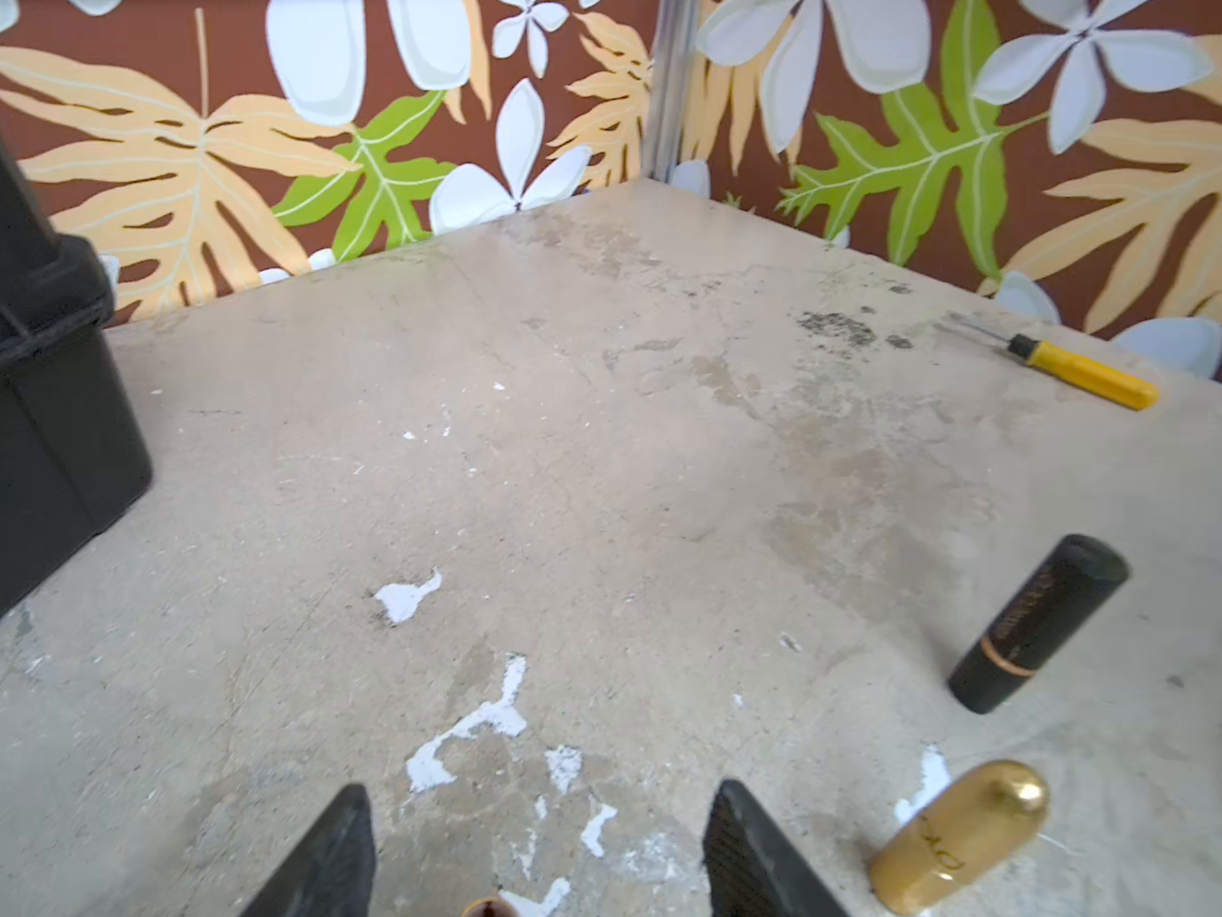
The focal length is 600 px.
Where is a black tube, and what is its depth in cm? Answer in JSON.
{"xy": [1084, 570], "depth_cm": 19.2}
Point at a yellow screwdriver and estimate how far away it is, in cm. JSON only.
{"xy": [1078, 370], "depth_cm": 41.6}
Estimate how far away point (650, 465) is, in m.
0.341
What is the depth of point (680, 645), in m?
0.257
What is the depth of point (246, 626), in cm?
25.4
